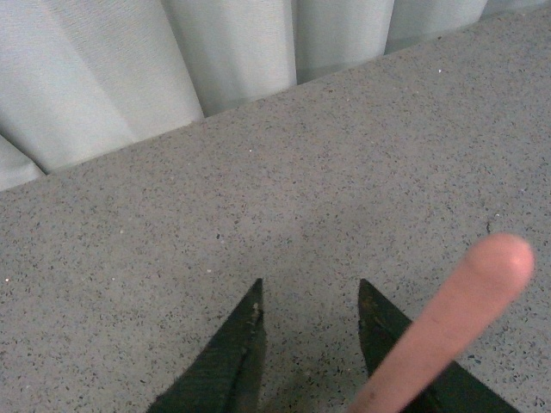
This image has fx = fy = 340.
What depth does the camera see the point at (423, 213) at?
Around 275mm.
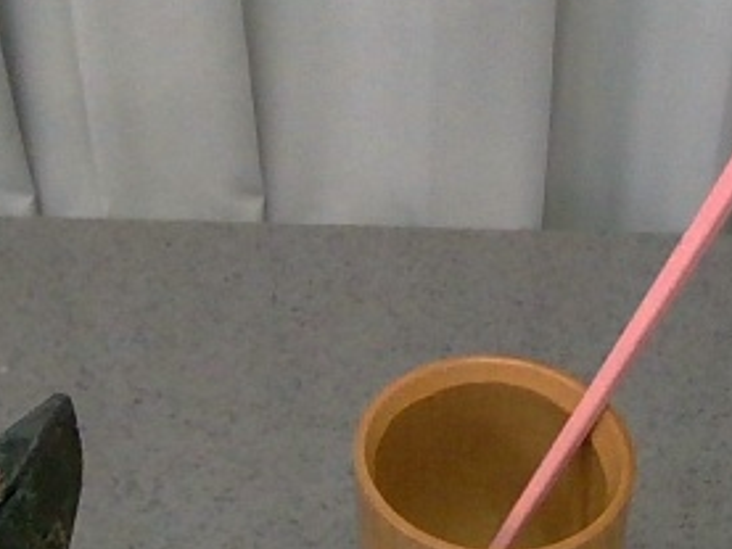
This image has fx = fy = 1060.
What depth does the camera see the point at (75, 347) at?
Around 552mm.
